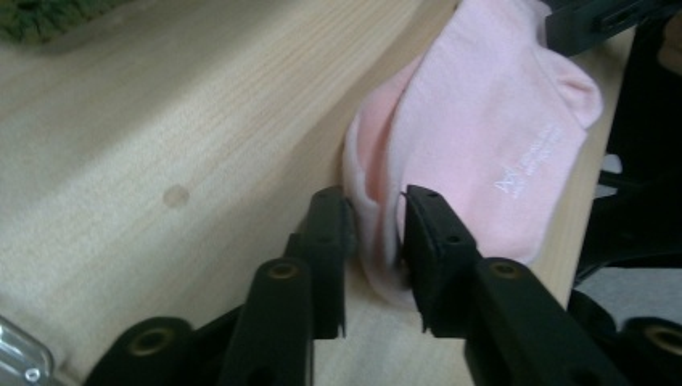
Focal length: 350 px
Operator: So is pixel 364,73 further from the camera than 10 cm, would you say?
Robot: yes
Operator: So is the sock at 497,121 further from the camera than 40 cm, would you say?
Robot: no
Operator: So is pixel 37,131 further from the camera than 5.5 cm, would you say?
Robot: yes
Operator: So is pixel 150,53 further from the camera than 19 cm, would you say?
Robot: no
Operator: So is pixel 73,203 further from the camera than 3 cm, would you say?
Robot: yes
